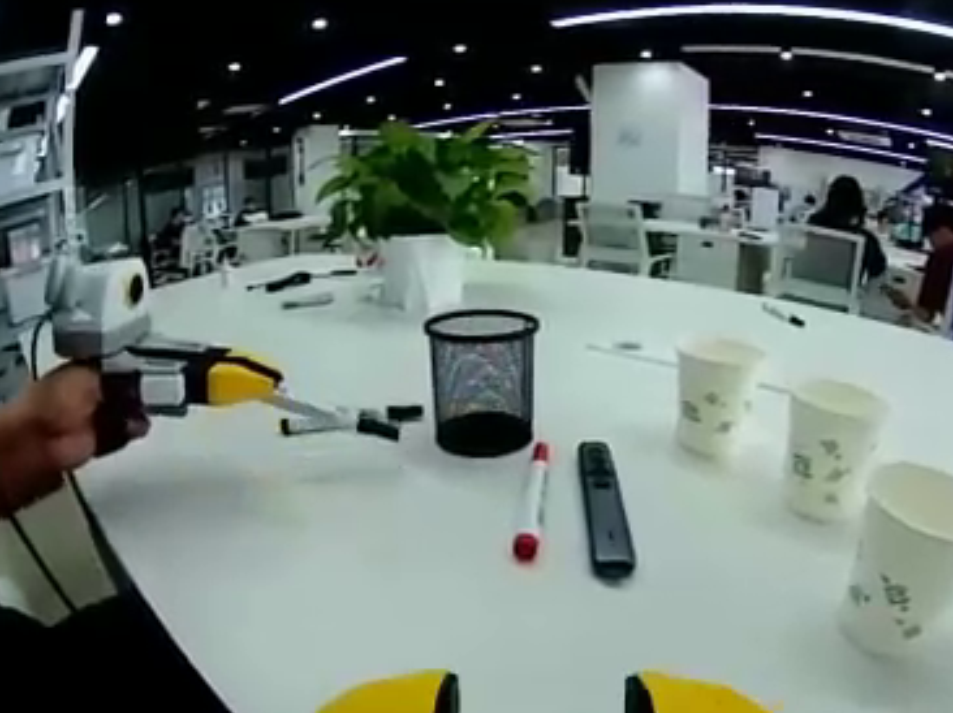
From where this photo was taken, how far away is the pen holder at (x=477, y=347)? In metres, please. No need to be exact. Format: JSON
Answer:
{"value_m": 0.39}
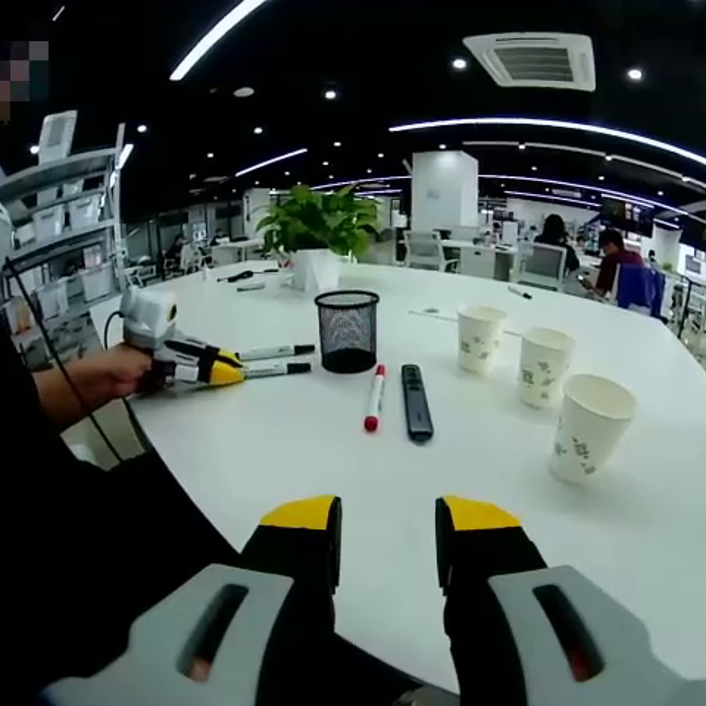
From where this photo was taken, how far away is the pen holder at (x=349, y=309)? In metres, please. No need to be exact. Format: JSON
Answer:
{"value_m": 0.39}
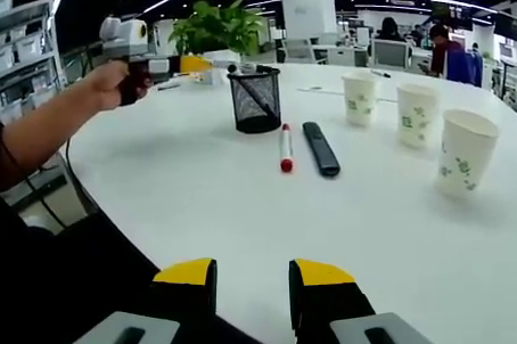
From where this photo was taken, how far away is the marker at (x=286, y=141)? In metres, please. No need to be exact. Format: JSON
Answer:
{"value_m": 0.33}
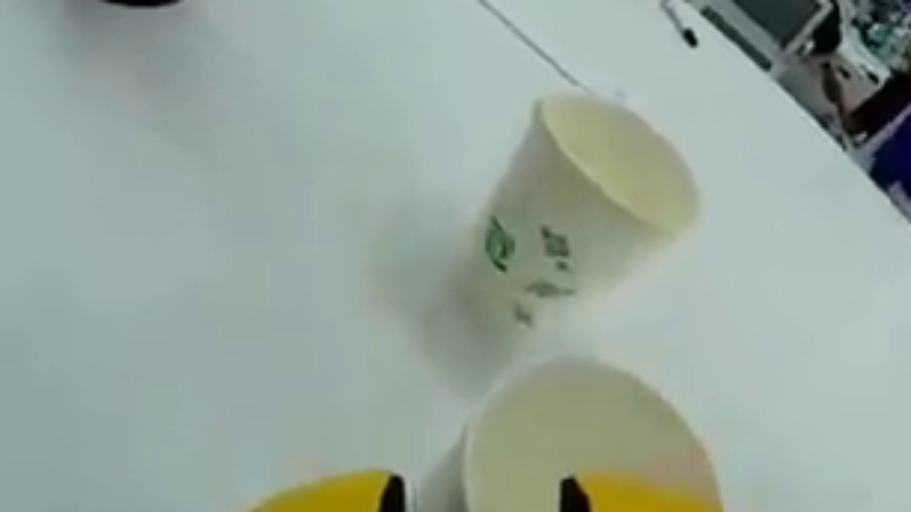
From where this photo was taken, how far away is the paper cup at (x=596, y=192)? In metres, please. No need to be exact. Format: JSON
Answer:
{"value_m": 0.20}
